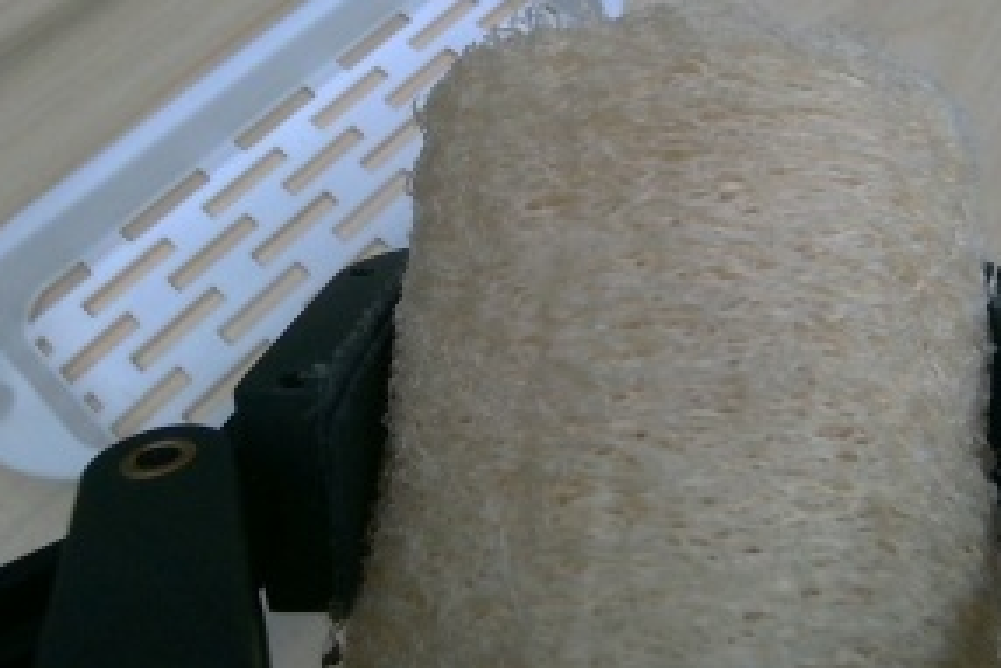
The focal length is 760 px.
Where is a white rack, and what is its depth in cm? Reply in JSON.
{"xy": [124, 271], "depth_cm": 16.7}
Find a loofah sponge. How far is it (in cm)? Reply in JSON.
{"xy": [684, 358], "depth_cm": 6.3}
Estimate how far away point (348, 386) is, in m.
0.070
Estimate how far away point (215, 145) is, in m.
0.179
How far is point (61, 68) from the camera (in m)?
0.193
